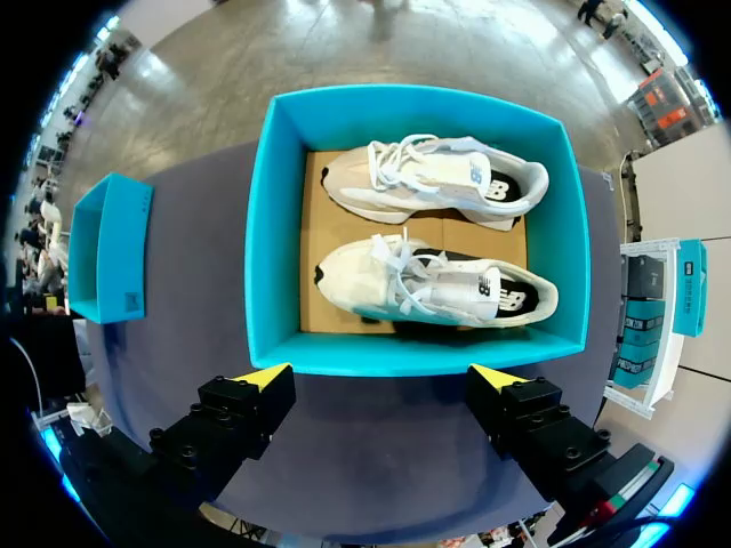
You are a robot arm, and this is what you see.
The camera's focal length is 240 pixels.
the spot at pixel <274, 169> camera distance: 23 cm
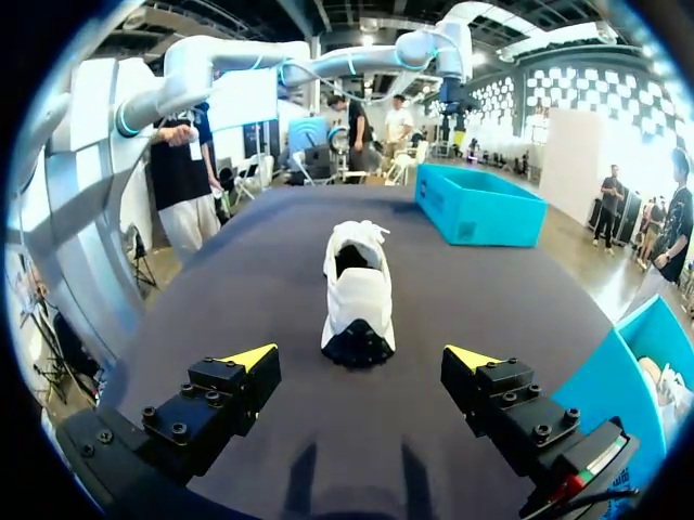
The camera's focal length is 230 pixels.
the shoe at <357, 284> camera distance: 21 cm
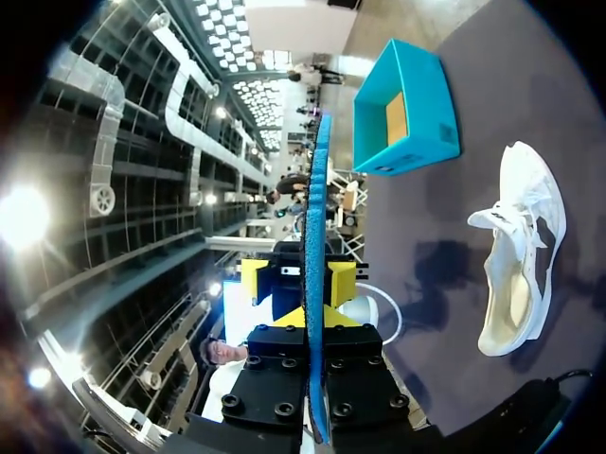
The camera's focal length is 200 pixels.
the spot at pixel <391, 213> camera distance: 67 cm
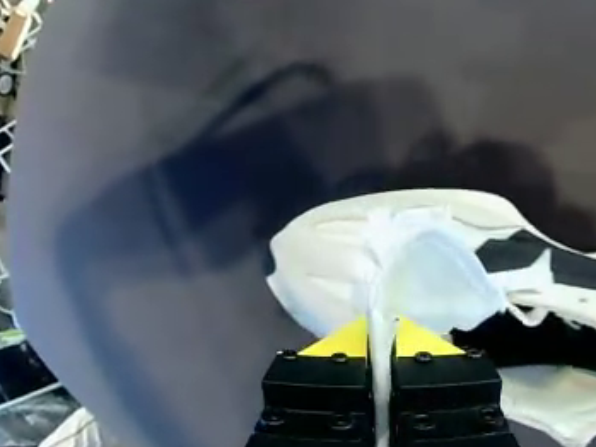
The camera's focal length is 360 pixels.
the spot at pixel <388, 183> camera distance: 23 cm
